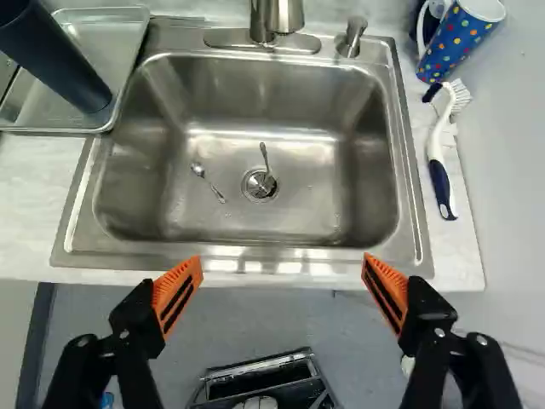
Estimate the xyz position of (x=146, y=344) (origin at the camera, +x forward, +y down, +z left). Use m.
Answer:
(0.110, 0.072, 0.073)

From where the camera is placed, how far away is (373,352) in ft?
3.550

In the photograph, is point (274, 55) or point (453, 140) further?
point (274, 55)

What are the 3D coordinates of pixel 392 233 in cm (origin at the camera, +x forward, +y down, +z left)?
(35.5, 3.5, -19.7)

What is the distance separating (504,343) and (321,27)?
0.699m

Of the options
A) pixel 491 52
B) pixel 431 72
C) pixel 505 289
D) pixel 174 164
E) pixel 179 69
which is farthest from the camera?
pixel 174 164

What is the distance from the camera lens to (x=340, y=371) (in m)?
1.050

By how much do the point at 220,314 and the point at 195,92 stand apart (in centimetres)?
102.4

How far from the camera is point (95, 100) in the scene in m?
0.368

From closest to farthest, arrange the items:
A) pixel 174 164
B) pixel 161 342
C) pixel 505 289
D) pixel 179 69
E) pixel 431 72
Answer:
pixel 161 342 → pixel 505 289 → pixel 431 72 → pixel 179 69 → pixel 174 164

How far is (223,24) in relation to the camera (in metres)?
0.462

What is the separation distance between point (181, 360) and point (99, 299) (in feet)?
1.765

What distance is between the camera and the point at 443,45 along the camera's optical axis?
372 millimetres

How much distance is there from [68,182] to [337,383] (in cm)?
133.4

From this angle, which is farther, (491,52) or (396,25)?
(396,25)

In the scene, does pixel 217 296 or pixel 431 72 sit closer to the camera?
pixel 431 72

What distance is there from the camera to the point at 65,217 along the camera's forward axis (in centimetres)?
33.3

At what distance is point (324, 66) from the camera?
0.454 metres

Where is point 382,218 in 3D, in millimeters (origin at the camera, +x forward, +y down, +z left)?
(391, 11, -197)

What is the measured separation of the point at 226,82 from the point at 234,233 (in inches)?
14.85

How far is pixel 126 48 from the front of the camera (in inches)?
16.76

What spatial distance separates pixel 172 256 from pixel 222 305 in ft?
2.900

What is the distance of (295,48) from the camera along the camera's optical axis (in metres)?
0.446
